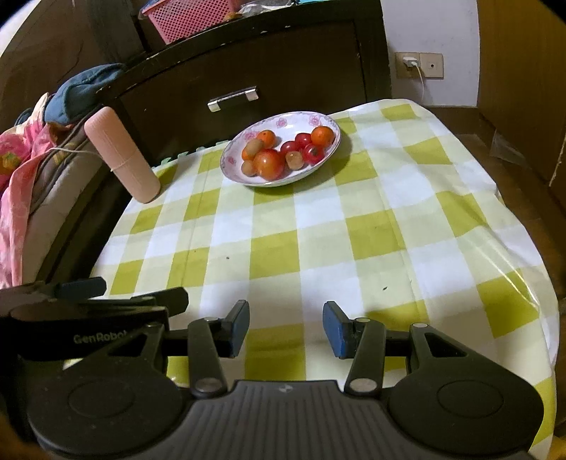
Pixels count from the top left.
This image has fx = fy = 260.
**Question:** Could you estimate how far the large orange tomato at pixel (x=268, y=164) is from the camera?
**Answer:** 13.4 inches

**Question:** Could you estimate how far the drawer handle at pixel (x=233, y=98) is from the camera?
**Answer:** 15.8 inches

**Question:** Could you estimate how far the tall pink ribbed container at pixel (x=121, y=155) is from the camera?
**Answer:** 13.8 inches

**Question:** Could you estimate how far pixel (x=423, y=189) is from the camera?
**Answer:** 10.9 inches

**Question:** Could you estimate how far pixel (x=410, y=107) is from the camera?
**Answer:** 14.9 inches

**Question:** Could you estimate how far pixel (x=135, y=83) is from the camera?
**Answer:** 14.7 inches

